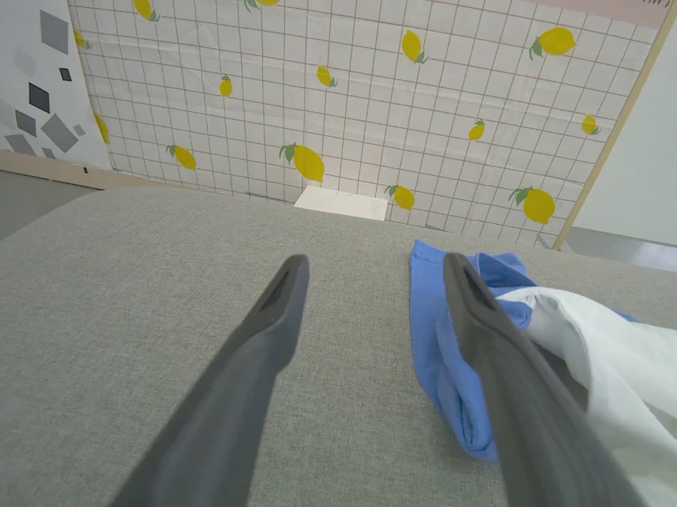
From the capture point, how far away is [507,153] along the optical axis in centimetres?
76.5

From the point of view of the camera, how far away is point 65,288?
0.862 ft

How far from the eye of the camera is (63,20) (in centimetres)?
78.5

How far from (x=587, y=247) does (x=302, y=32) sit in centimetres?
104.6

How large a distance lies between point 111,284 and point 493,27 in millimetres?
762

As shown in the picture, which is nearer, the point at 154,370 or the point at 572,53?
the point at 154,370

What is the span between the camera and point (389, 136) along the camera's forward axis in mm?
799

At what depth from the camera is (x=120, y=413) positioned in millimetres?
188

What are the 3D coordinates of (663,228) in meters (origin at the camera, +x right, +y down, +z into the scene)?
(1.006, -0.076, 0.970)

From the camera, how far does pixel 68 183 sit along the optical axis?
1.091 m

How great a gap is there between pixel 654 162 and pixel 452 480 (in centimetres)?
114.0

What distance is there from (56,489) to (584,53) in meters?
0.922

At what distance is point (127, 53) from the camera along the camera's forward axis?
0.806 m

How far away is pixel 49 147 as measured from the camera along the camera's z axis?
1015 mm

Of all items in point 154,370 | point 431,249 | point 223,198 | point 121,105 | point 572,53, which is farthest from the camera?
point 121,105

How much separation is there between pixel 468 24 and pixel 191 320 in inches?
28.78

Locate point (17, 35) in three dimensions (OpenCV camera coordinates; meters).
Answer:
(-0.786, -0.534, 0.826)

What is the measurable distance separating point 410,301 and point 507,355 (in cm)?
20.4

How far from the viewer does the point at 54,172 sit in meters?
1.071

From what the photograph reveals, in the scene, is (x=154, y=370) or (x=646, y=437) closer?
(x=646, y=437)

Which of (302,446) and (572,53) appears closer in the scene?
(302,446)

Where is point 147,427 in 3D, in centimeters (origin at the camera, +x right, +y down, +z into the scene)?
(-9.8, 8.9, 18.2)

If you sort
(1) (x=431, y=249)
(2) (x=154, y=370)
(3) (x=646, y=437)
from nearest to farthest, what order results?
(3) (x=646, y=437) < (2) (x=154, y=370) < (1) (x=431, y=249)
